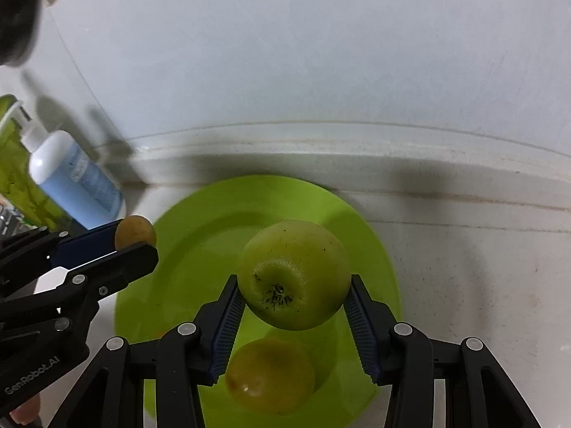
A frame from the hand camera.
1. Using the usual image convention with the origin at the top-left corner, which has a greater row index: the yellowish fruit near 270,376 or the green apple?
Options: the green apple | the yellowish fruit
the yellowish fruit
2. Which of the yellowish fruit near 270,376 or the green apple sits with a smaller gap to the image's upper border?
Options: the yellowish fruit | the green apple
the green apple
